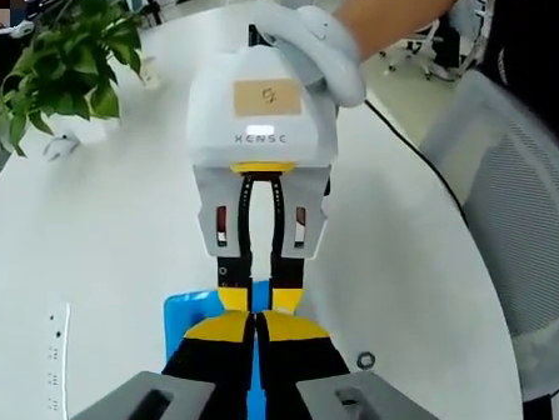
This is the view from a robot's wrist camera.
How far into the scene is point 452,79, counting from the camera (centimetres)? Roughly 175 cm
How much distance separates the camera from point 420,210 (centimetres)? Roughly 32 cm
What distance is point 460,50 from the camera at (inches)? Roughly 64 in
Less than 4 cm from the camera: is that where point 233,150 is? No
